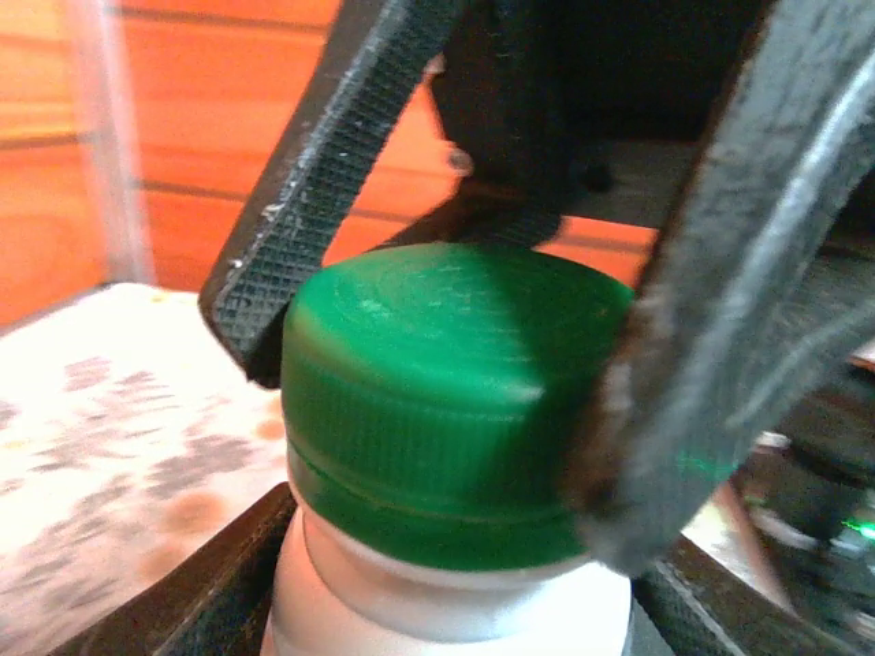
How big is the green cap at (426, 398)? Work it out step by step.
Physical size ≈ 3.2 cm
Endpoints: (281, 371), (571, 426)
Size in the image = √((571 − 281)² + (426 − 371)²) = 295 px
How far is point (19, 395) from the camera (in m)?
0.47
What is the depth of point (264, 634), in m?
0.07
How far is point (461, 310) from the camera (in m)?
0.06
